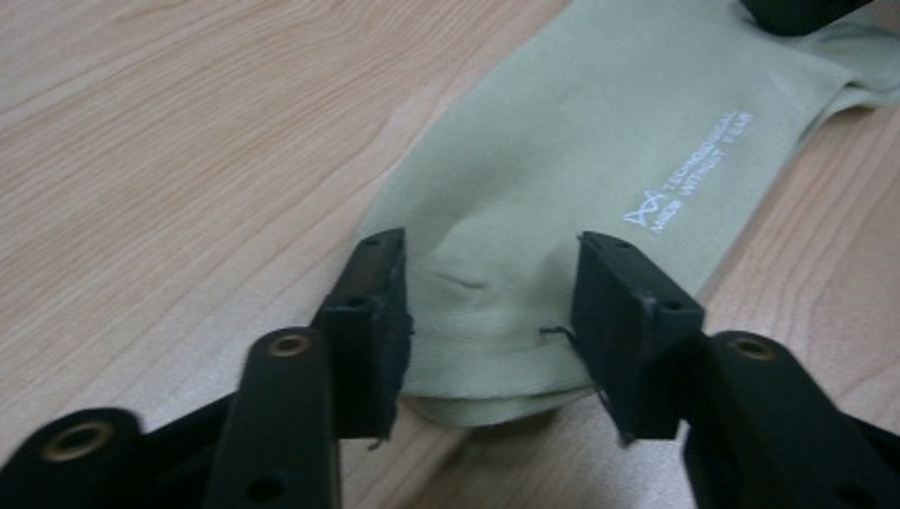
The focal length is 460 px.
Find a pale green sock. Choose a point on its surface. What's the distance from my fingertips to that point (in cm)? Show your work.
Where the fingertips would meet: pixel (489, 285), depth: about 11.4 cm
Pale green sock: pixel (627, 134), depth: about 11.5 cm
Forward = object depth - fingertip depth = 11.5 - 11.4 = 0.1 cm
Right of the fingertips: about 3.5 cm
Down from the fingertips: about -3.8 cm
Total distance = sqrt(forward^2 + right^2 + down^2) = sqrt(0.1^2 + 3.5^2 + (-3.8)^2) = 5.2 cm
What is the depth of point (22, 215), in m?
0.12
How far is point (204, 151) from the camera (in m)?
0.13
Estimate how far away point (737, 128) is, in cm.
11.8
